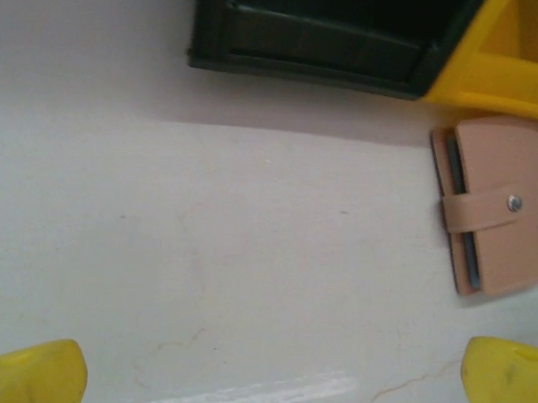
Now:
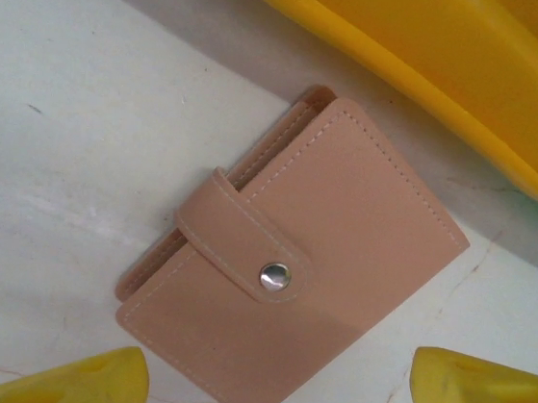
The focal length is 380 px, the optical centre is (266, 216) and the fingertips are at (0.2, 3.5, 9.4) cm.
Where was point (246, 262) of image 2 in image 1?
[500, 211]
